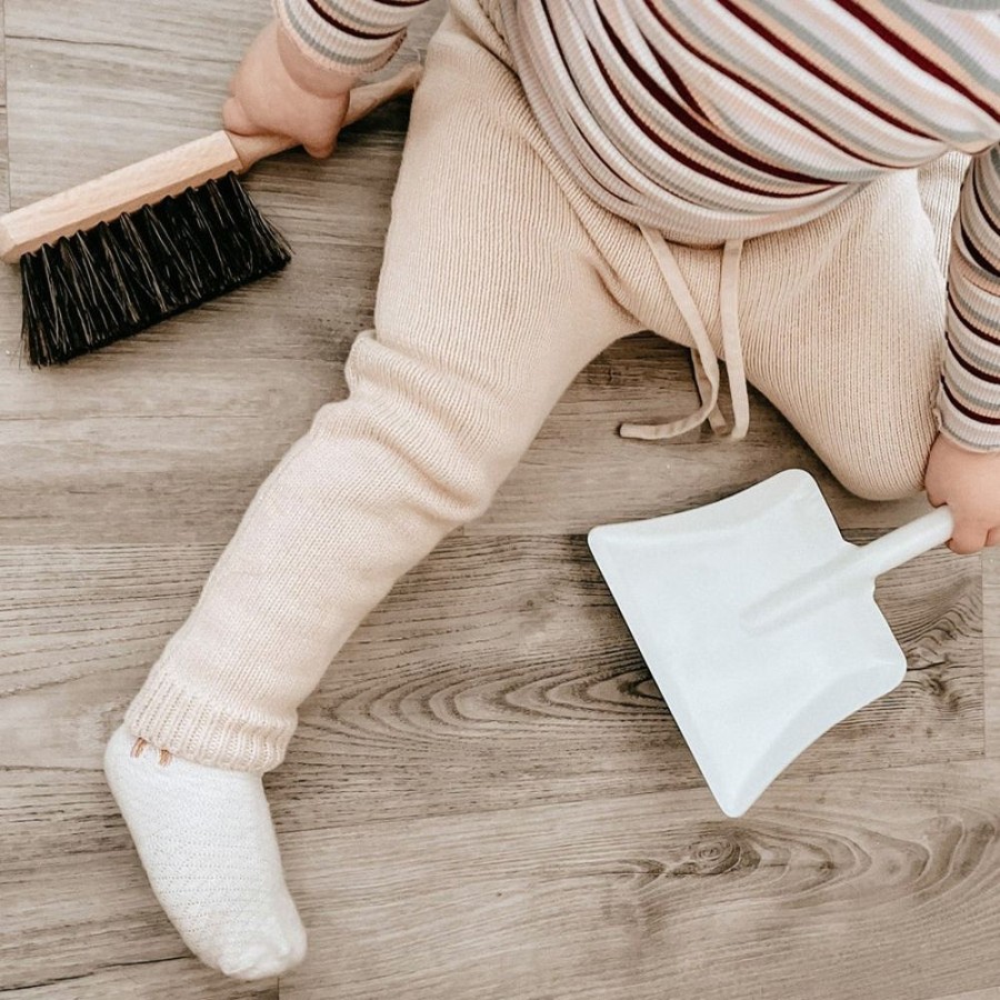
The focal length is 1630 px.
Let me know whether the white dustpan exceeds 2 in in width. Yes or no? Yes
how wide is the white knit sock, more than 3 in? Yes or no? No
